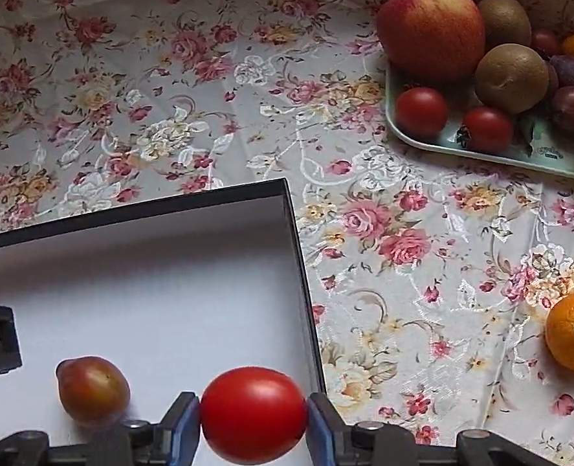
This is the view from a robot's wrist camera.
<question>I want to know how far the red tomato at (252, 415) is from the camera. [meters]</question>
<answer>Somewhere near 0.115 m.</answer>
<question>How far away does pixel (472, 110) sit from the point where this was shot in meters?</question>
<answer>Approximately 0.287 m.</answer>
<question>How big is the depth gap between pixel (156, 21) and pixel (517, 191) in meters?</question>
<answer>0.059 m more distance.</answer>
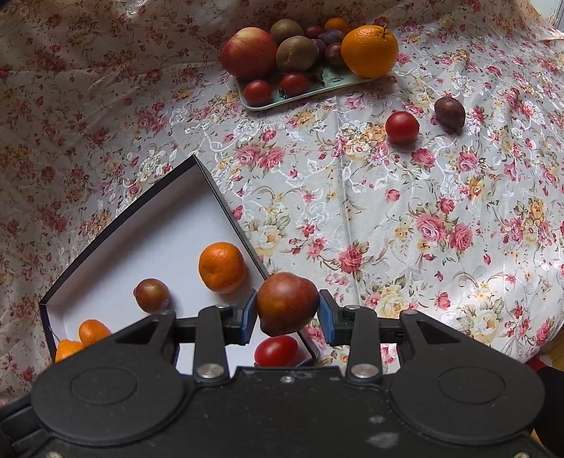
<question>I want to know how far the floral cloth at (388, 211) is from the camera. [meters]</question>
<answer>Somewhere near 0.224 m.</answer>
<question>How far away does the cherry tomato at (277, 351) sit from the point where this was shot in meters?</question>
<answer>Approximately 0.182 m.</answer>
<question>How big is the depth gap between the apple at (249, 52) and the orange at (369, 47) in meters?</question>
<answer>0.038 m more distance.</answer>
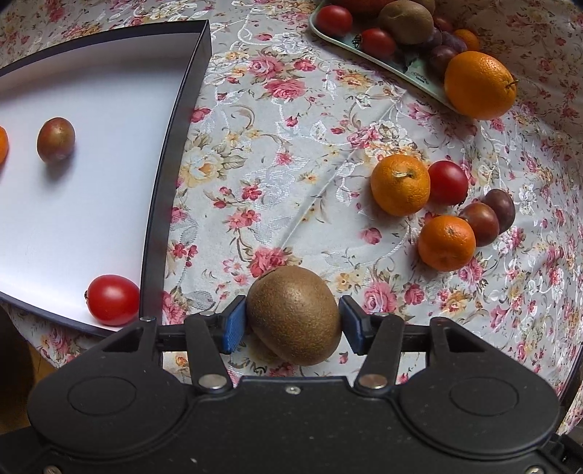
<question>I want to know how far the brown kiwi at (295, 315) is from the camera. [meters]</question>
<answer>Somewhere near 0.117 m.</answer>
<question>How far away does pixel (200, 188) sit from the point where this was shot in meters?</question>
<answer>Approximately 0.166 m.</answer>
